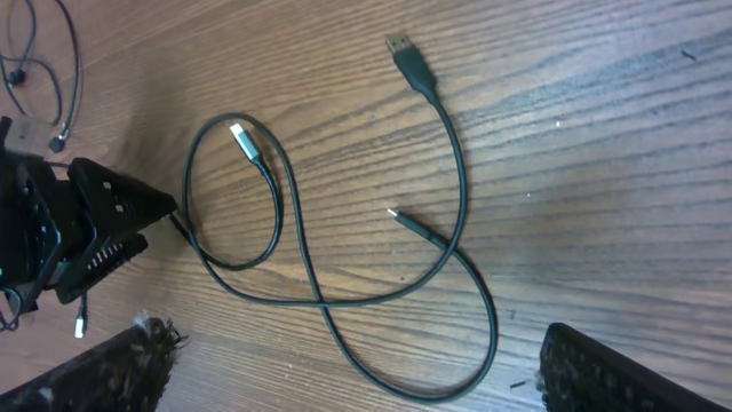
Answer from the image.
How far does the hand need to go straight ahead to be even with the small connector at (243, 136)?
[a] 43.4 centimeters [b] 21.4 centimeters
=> b
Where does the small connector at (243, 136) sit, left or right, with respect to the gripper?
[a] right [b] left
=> b
